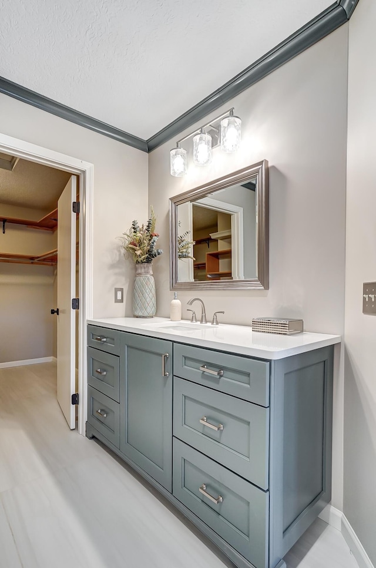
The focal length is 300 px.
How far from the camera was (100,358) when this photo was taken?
2.12m

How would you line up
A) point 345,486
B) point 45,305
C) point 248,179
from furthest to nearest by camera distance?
point 45,305 > point 248,179 > point 345,486

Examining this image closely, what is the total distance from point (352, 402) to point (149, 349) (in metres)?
1.02

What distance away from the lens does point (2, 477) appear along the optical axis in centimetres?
179

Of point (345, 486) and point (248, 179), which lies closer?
point (345, 486)

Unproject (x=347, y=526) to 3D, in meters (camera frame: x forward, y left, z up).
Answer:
(1.34, -0.72, -1.09)

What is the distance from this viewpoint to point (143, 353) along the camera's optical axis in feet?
5.58

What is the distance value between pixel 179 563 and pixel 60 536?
0.56 metres

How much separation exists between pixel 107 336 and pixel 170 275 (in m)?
0.75

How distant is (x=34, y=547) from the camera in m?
1.30

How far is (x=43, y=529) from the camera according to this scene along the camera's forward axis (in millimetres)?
1394

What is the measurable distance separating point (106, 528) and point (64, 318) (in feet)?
5.36

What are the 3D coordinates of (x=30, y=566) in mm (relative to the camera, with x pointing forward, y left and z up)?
(1204, 638, -1147)

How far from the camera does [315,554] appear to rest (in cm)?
126

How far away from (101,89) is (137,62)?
37 centimetres

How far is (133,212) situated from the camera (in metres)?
2.69

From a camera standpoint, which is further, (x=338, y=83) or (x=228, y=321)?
(x=228, y=321)

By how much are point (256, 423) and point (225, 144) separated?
5.36 feet

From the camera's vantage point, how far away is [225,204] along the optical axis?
2.05 metres

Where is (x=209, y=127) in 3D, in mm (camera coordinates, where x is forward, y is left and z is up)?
(2121, -153, 1121)

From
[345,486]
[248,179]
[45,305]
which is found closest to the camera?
[345,486]

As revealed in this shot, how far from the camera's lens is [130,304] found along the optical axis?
8.70ft
